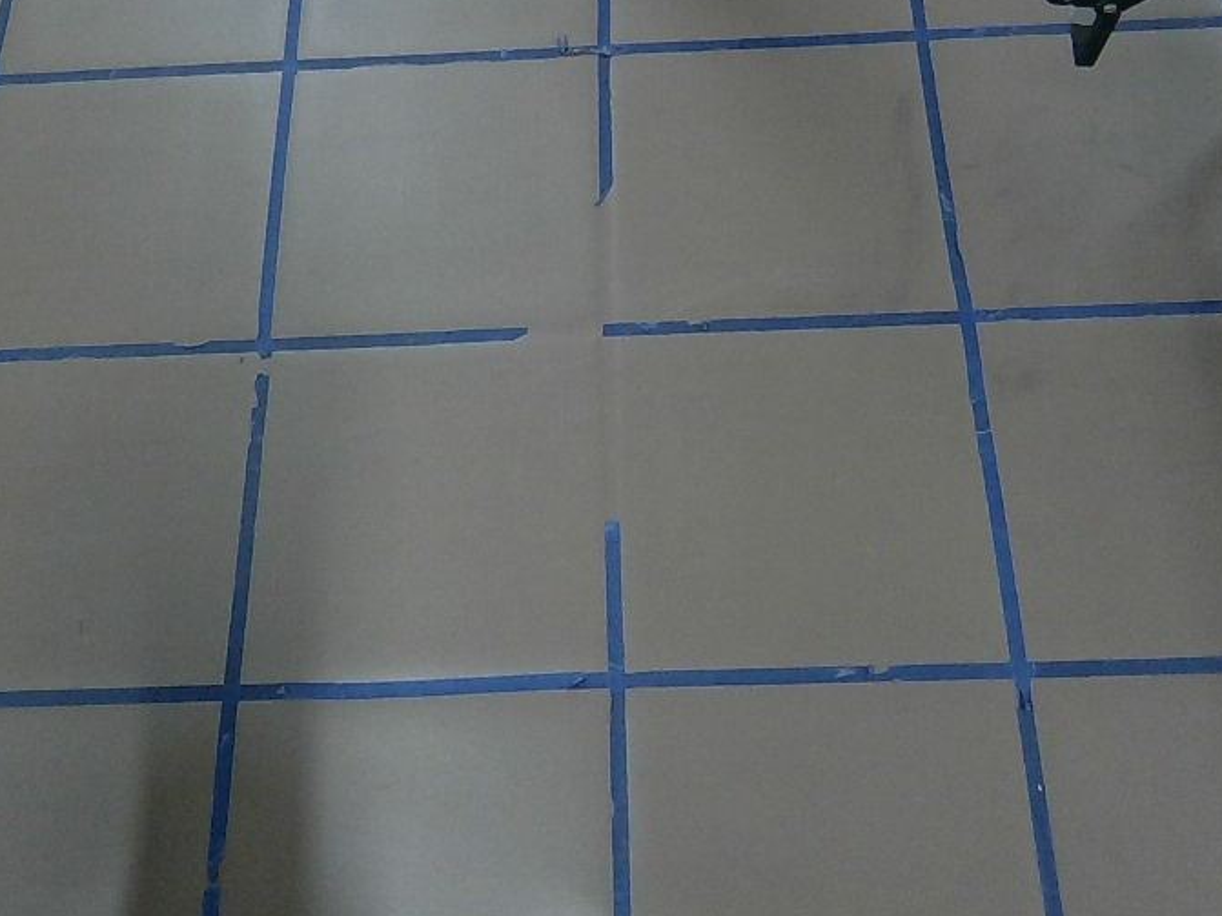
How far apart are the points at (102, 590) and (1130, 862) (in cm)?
64.9
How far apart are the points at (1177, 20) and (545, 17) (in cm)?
47.9
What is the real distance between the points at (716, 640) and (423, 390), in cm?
25.9
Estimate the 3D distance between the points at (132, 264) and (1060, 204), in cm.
67.2
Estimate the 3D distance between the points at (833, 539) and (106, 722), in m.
0.472
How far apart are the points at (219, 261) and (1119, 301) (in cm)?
63.3
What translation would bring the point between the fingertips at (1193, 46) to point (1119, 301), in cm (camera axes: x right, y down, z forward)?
10.8, 9.5, 33.1
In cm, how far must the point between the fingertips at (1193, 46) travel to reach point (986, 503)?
36.2
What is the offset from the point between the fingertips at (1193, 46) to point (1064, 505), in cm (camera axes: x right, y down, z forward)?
5.1, 22.8, 27.8
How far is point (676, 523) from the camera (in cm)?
82.7
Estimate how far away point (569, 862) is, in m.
0.743
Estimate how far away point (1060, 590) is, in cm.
79.5
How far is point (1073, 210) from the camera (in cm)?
90.4
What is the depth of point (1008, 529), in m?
0.811
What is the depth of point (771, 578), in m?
0.806
